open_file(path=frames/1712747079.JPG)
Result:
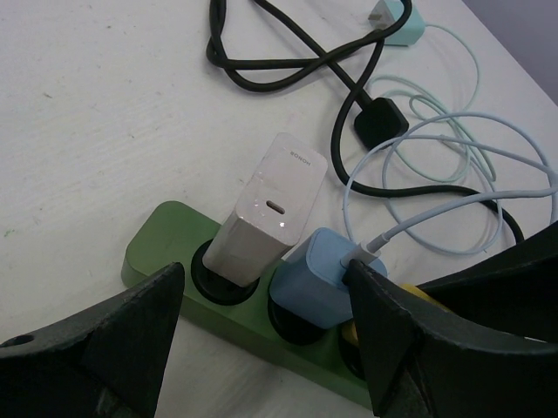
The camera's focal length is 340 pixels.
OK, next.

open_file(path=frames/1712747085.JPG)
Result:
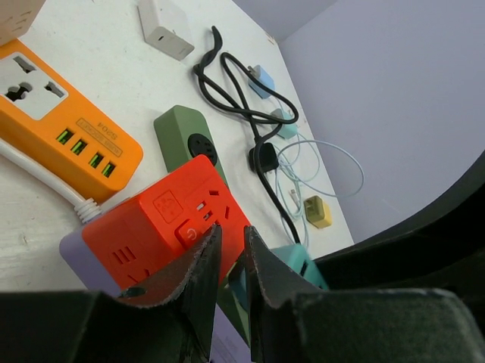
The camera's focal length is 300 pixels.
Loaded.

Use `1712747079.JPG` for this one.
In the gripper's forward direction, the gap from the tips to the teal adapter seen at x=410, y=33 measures 29 cm.
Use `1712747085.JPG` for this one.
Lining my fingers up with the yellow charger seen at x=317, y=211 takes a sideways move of 12 cm to the right.
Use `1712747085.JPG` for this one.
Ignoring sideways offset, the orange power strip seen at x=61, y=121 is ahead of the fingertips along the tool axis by 6 cm.
